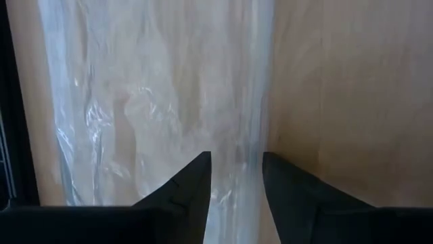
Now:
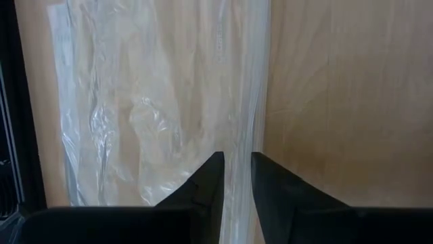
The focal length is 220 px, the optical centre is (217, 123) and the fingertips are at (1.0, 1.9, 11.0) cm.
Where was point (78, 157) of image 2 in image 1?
[73, 152]
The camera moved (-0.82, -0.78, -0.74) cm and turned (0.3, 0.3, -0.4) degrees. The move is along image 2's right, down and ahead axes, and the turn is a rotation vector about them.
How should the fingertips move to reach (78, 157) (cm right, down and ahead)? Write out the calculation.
In image 1: (73, 152)
Lens distortion: small
Corrected for the turn = (73, 152) rotated by (-0.3, -0.3, 0.4) degrees = (71, 152)
Disparity in x = 71 - 78 = -7 px, too small to triangulate
Depth ~ 20.1 cm
Right of the camera ~ -12.9 cm
Down from the camera ~ 3.1 cm
Offset = (right, down, depth) - fingertips = (-12.9, 3.1, 20.1) - (1.0, 1.9, 11.0) = (-13.9, 1.2, 9.1) cm
If I closed now, would that point be between the fingertips? no
